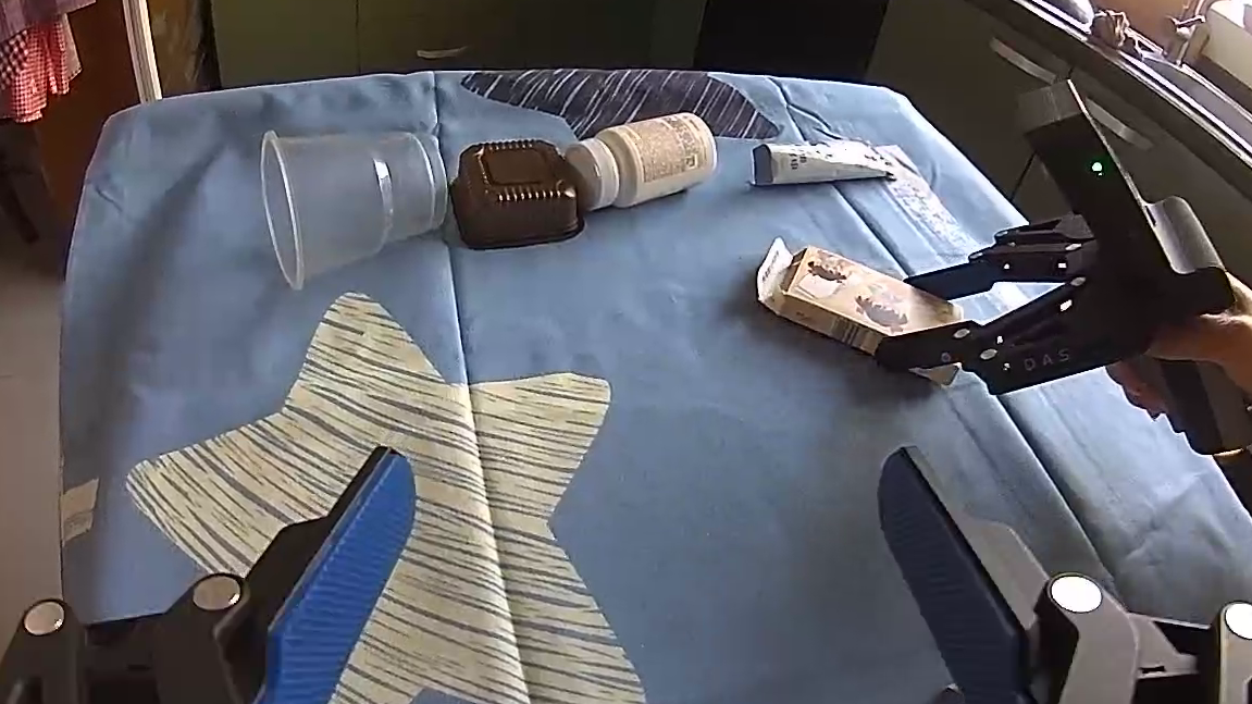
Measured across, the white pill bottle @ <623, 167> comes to 4.5 centimeters.
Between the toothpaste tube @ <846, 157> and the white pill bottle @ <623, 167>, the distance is 17.5 centimeters.
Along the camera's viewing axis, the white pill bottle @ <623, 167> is 36.4 centimeters out.
